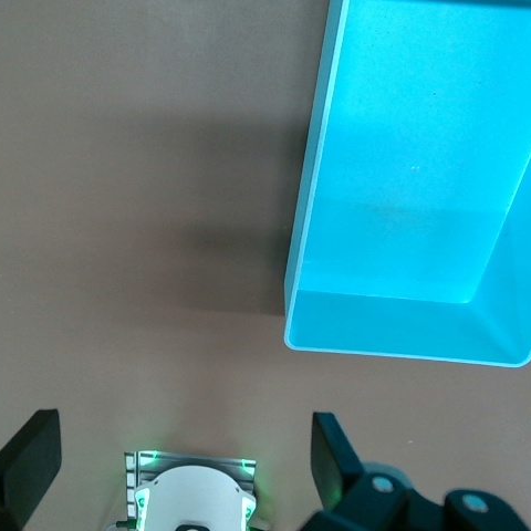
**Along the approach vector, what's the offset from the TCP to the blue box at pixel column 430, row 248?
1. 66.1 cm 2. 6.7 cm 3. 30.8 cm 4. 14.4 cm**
3. 30.8 cm

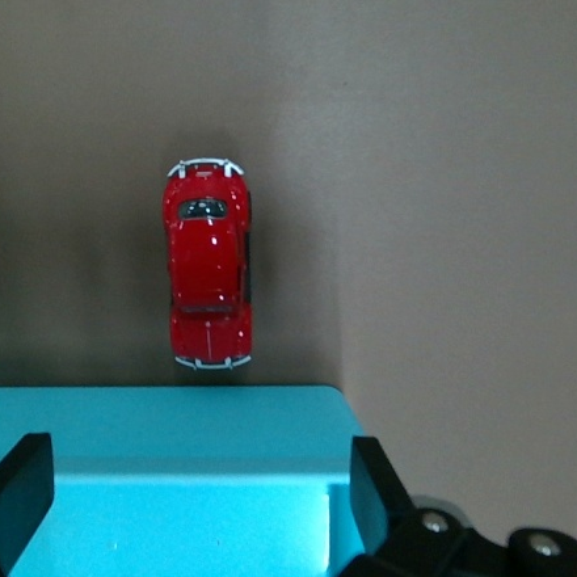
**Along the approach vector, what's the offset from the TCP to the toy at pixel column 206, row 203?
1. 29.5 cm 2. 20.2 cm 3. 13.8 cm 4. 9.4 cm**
4. 9.4 cm

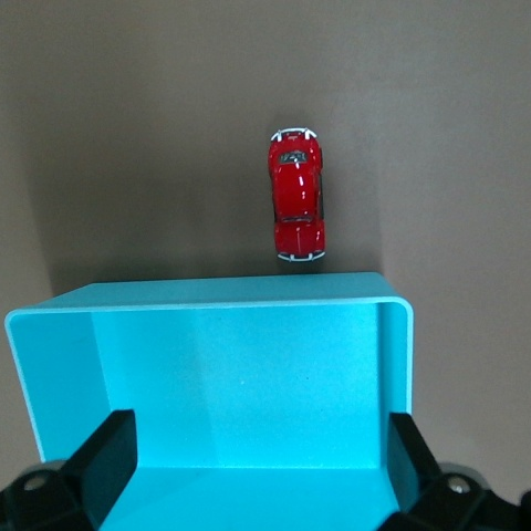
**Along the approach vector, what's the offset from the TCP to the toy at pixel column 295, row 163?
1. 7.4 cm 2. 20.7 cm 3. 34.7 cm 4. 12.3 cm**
2. 20.7 cm

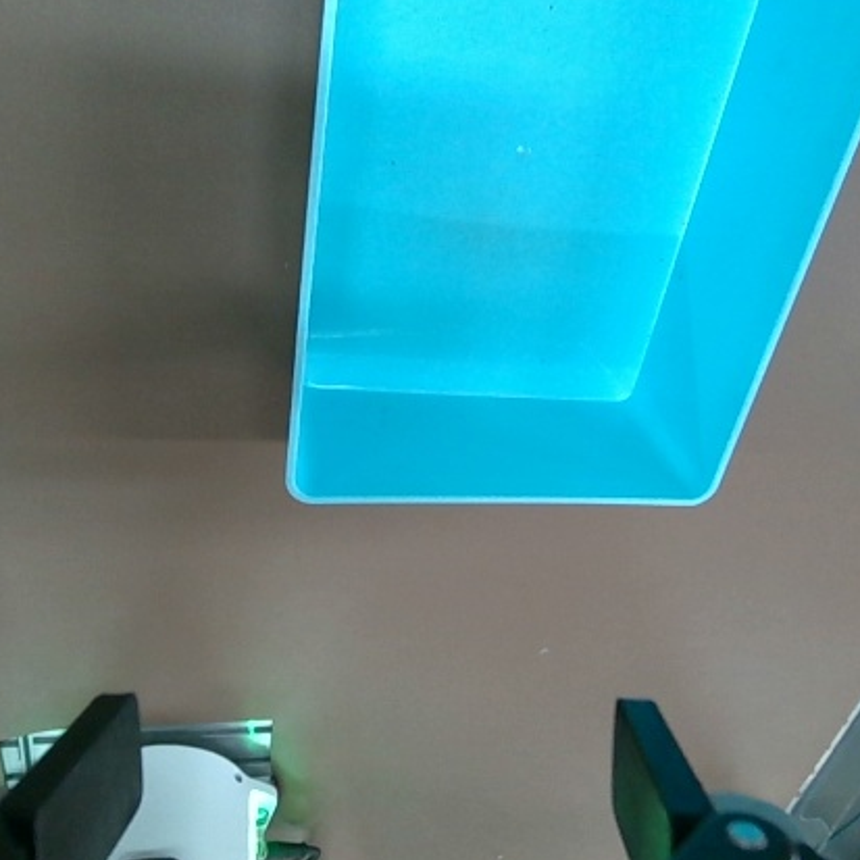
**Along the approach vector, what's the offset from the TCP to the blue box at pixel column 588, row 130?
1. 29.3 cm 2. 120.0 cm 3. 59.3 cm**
1. 29.3 cm

